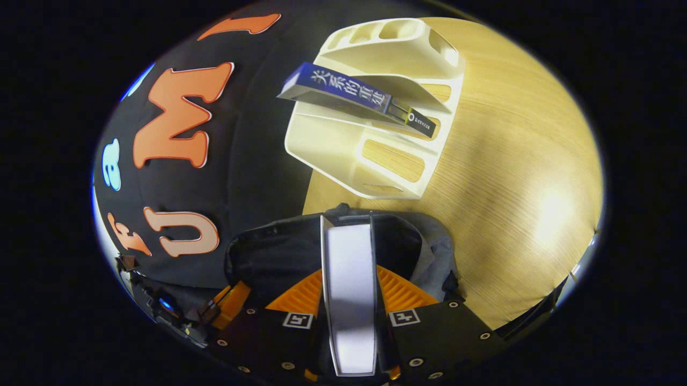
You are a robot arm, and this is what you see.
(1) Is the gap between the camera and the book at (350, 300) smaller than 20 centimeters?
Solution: yes
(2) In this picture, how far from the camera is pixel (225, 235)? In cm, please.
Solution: Seen from the camera, pixel (225, 235) lies at a depth of 57.4 centimeters.
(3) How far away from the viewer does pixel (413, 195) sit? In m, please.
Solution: Looking through the camera, pixel (413, 195) is about 0.272 meters away.
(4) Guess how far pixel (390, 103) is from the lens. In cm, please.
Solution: In this image, the depth of pixel (390, 103) is roughly 17.8 centimeters.
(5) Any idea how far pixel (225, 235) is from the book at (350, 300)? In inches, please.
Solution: Straight-line distance, pixel (225, 235) to the book at (350, 300): 27.3 inches.
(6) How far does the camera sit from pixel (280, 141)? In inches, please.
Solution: The distance from the camera to pixel (280, 141) is 20.5 inches.
